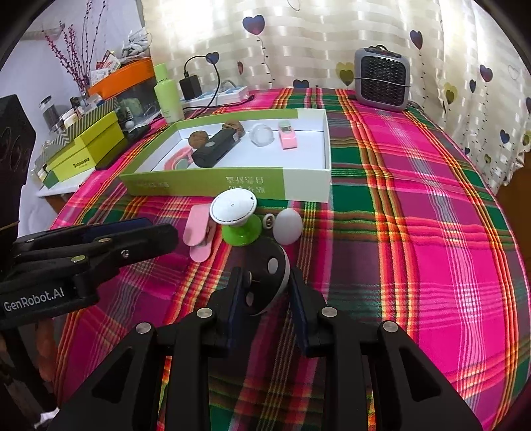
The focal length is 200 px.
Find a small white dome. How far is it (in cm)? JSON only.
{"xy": [287, 226], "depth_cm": 13.7}
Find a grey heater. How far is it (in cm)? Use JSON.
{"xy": [381, 77], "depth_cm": 27.1}
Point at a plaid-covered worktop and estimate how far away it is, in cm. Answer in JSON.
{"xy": [431, 232], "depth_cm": 13.2}
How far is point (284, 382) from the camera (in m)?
0.088
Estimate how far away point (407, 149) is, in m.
0.215
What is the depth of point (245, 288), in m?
0.111
